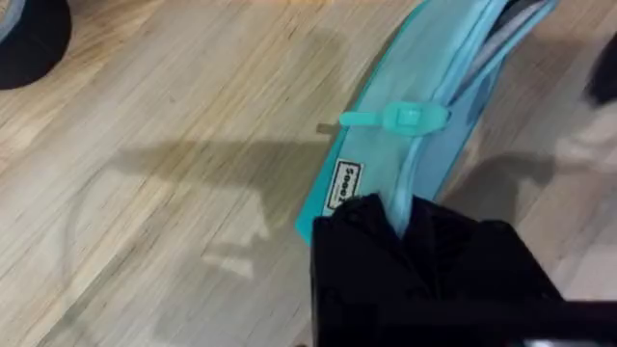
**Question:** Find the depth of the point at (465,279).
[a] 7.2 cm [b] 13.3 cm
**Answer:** b

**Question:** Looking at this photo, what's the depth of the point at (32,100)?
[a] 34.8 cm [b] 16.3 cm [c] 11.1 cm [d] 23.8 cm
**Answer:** d

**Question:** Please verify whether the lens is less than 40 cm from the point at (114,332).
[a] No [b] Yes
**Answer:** b

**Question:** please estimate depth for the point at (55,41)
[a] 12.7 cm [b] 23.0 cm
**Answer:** b

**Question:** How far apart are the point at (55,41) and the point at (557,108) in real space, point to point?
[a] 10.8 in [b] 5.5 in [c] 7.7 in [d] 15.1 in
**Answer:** d

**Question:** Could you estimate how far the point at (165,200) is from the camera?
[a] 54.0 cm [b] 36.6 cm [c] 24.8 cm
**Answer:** c

